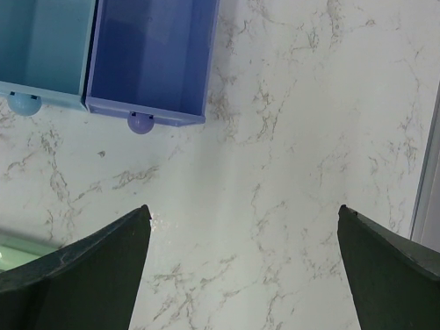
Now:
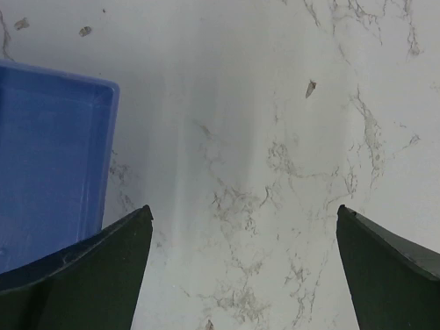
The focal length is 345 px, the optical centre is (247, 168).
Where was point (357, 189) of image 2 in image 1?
[317, 45]
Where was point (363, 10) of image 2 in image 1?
out of view
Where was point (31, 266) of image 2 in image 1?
on the gripper
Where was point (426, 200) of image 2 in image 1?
[379, 75]
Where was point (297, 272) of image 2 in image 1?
[263, 95]
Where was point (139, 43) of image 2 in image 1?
out of view
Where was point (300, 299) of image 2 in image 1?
[265, 118]
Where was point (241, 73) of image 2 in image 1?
out of view
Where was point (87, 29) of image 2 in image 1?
out of view
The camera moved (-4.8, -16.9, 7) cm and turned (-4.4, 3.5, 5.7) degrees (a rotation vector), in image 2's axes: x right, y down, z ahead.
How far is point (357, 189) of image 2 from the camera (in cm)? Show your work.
In image 1: (317, 45)
Lens distortion: small
With the camera's turn undone = (317, 45) rotated by (4.4, -3.5, -5.7) degrees = (283, 10)
Parallax in y = 10 - 189 = -179 px
Pixels from centre = 10 - 168 = -158 px
Depth = (focal length * move down - pixels from centre * move ahead) / parallax = (345 * (-16.9) - (-158) * 7) / (-179) = (-5830.5 - (-1106)) / (-179) = -4724.5 / (-179) = 26.4 cm
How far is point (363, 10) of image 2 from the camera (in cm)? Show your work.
In image 1: out of view, so can't triangulate
Estimated depth ≈ 25.0 cm
